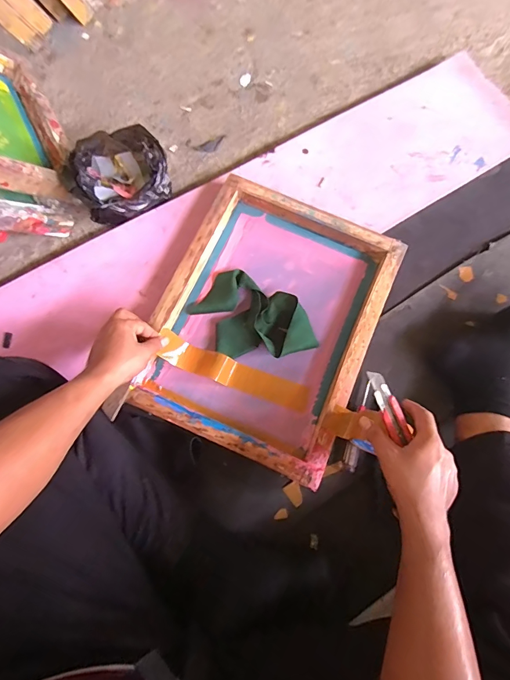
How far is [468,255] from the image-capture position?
2.470 ft

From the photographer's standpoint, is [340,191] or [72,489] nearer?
[72,489]

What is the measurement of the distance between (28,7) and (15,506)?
97.3 cm

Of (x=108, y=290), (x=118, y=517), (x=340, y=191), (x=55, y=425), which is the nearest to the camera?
(x=55, y=425)

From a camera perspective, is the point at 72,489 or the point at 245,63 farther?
the point at 245,63

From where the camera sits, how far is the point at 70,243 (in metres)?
0.738

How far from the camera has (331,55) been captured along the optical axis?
0.890 metres

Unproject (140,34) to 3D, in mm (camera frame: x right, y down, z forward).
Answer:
(-253, -676, 870)

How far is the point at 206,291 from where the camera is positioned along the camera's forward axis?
711mm

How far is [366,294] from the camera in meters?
0.714

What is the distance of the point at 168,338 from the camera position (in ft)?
2.122

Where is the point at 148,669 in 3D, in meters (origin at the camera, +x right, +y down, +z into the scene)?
(-0.102, 0.315, 0.378)

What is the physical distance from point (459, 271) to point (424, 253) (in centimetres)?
7.1

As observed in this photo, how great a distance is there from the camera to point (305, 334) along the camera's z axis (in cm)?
66.7

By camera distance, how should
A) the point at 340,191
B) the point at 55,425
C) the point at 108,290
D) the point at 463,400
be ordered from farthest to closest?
the point at 340,191, the point at 108,290, the point at 463,400, the point at 55,425

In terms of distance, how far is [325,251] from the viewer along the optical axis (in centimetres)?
74.3

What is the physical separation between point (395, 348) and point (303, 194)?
0.347 meters

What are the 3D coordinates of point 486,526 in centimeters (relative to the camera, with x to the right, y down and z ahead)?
(30.2, 24.3, 51.5)

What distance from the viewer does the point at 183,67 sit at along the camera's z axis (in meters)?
0.852

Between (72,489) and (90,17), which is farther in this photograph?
(90,17)

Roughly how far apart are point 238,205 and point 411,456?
1.768 ft

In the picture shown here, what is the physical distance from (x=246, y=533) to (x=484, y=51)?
3.733 feet

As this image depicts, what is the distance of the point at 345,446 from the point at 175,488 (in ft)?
0.897
